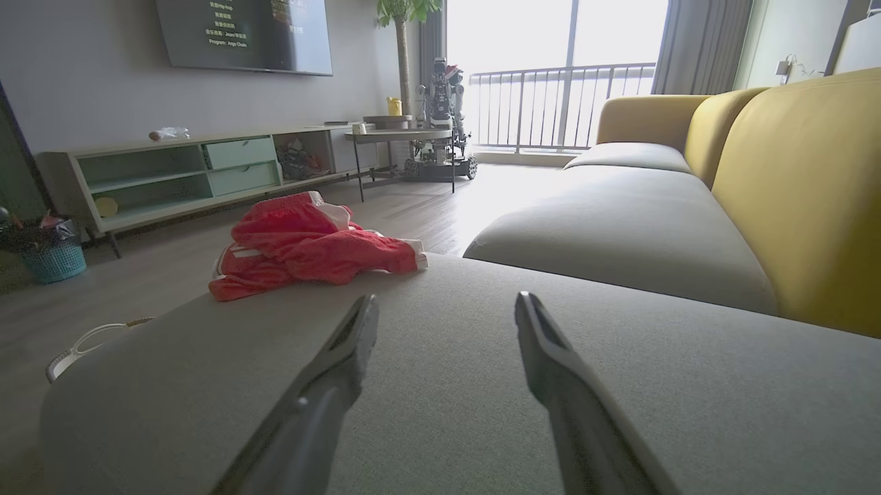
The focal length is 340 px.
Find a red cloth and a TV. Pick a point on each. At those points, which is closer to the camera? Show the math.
Red cloth: pixel (301, 243), depth ≈ 44.7 cm
TV: pixel (243, 35), depth ≈ 218.9 cm
Compare the depths: 44.7 < 218.9
Closer: red cloth
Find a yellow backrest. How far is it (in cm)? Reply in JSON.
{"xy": [796, 190], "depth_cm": 57.9}
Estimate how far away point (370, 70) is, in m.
3.207
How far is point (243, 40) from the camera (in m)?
2.193
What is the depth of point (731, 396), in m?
0.260
